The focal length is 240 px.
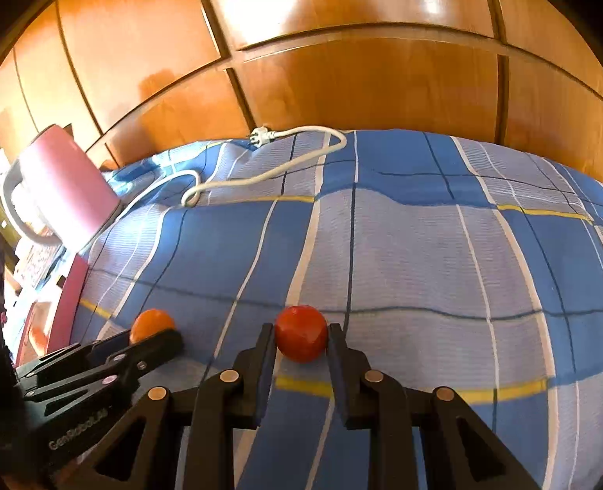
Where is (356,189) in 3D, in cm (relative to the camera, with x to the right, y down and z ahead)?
(4.5, -4.7, 19.2)

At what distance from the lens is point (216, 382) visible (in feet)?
0.225

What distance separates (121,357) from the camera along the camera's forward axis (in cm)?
8.7

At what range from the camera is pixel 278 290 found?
160 mm

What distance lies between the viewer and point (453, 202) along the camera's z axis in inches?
7.00

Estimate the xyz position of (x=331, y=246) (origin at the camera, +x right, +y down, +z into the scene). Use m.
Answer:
(0.021, 0.001, 0.169)

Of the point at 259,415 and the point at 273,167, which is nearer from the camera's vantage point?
the point at 259,415

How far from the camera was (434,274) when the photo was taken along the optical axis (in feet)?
0.448

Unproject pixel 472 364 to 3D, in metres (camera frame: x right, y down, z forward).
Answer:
(0.092, 0.061, 0.092)

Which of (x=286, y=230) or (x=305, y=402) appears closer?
(x=305, y=402)

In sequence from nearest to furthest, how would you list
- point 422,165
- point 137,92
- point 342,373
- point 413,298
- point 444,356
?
point 342,373, point 444,356, point 413,298, point 422,165, point 137,92

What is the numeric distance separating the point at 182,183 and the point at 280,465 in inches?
14.49

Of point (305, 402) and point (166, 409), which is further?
point (305, 402)

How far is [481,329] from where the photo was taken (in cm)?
10.4

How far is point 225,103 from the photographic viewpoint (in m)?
0.321

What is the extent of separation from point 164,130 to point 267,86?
8.68 inches

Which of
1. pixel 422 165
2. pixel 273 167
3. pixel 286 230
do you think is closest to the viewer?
pixel 286 230

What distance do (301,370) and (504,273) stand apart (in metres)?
0.149

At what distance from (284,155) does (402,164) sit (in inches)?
5.41

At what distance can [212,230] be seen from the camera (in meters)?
0.217

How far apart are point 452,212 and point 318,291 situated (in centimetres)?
12.9

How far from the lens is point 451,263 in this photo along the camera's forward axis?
14.0cm

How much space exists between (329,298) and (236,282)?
0.235ft
